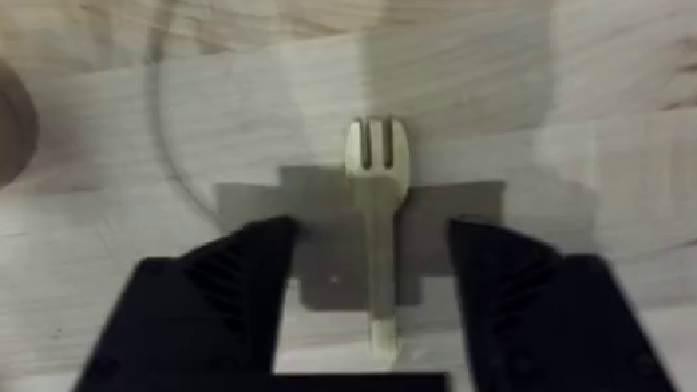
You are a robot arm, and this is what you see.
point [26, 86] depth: 19.1 cm
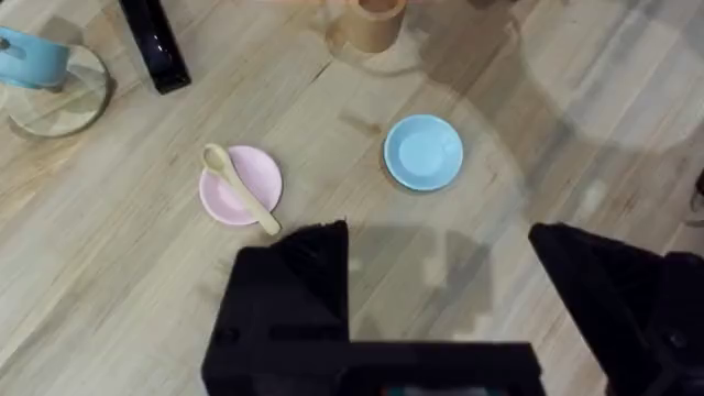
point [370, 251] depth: 39.4 cm
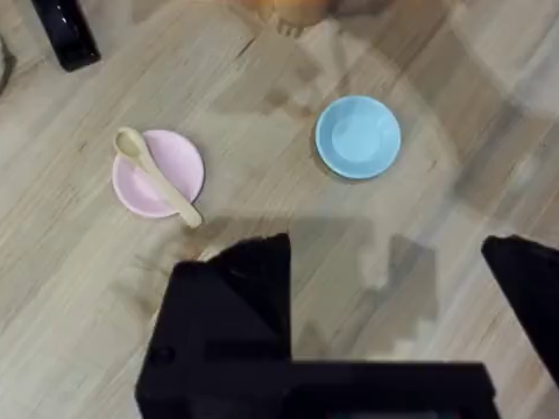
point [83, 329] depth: 37.0 cm
